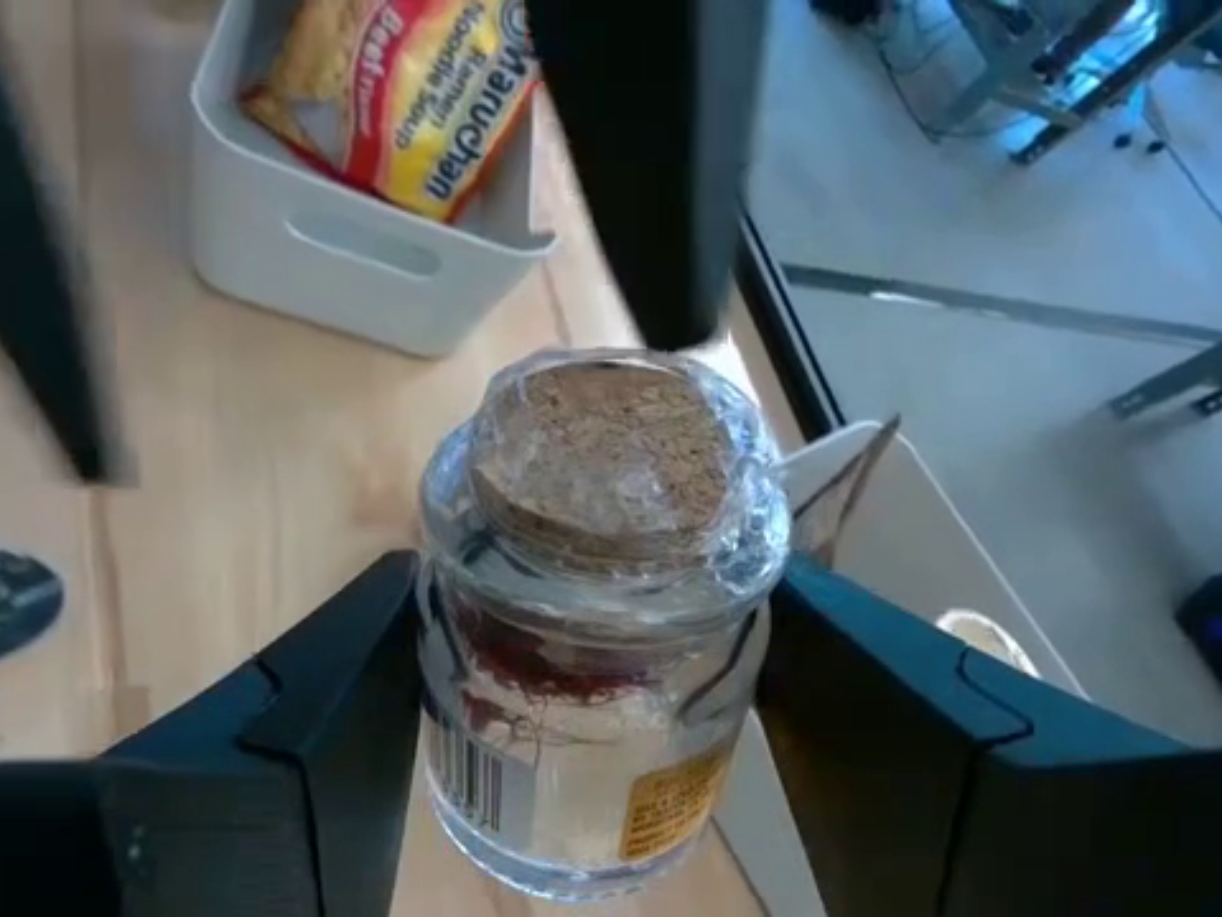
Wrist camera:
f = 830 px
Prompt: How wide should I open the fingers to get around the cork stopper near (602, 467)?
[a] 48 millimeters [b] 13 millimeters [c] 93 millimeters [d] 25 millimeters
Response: d

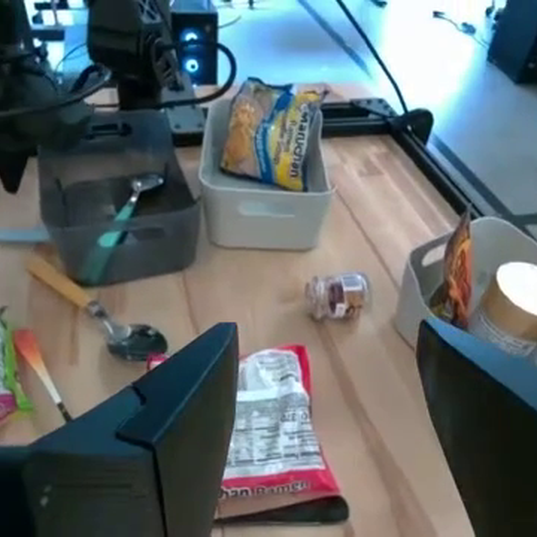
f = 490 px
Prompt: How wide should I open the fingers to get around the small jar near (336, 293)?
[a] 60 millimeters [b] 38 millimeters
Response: b

